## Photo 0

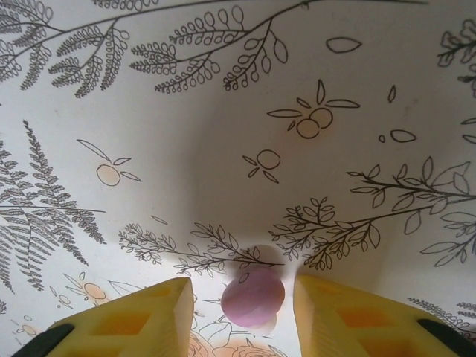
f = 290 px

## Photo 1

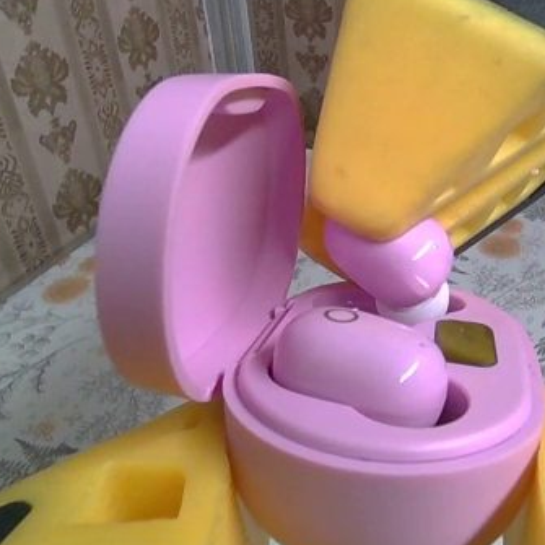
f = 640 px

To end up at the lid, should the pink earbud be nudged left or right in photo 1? left
